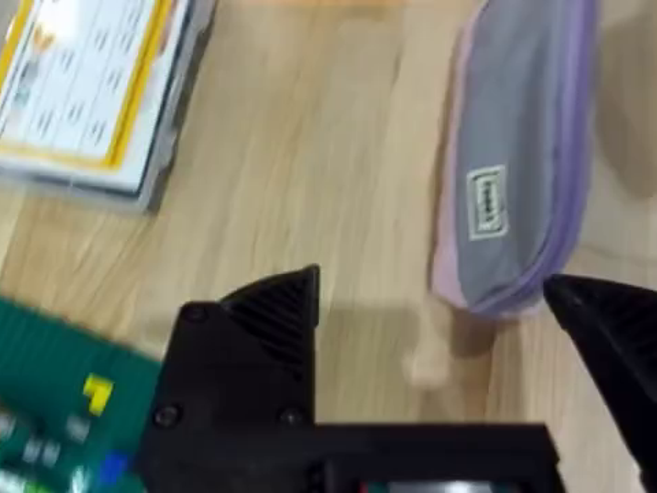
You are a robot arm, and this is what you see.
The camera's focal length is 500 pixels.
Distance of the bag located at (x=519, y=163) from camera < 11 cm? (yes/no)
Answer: no
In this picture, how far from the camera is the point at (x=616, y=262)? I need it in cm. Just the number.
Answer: 33.3
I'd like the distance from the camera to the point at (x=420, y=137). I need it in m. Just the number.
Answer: 0.349
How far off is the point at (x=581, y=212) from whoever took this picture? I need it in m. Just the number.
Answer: 0.241
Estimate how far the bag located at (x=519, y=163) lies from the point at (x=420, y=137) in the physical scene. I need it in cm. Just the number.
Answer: 10.4
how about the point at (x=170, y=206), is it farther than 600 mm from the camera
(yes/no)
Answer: no
